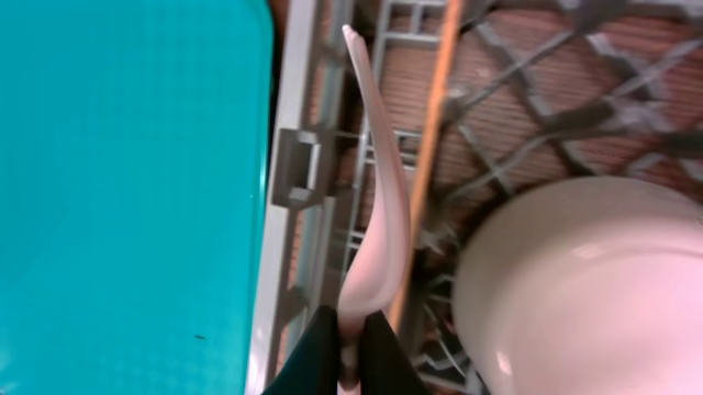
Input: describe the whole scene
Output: A flat teal area fills the left side, next to a pale rack frame with crossing bars over a brown surface. Dark gripper tips at the bottom meet a slim pinkish-white object, with a thin orange stick-like piece next to it. A blurry white rounded item sits at the lower right.
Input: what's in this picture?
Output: A close-up of a slim, pale, curved object at the dark gripper tips, above a greyish rack beside a teal surface.
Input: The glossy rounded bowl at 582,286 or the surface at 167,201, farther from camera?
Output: the surface at 167,201
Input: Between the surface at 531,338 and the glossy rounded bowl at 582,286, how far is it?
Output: about 2.5 centimeters
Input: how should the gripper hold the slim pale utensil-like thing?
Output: Pinch it firmly, keep it clear of the rack
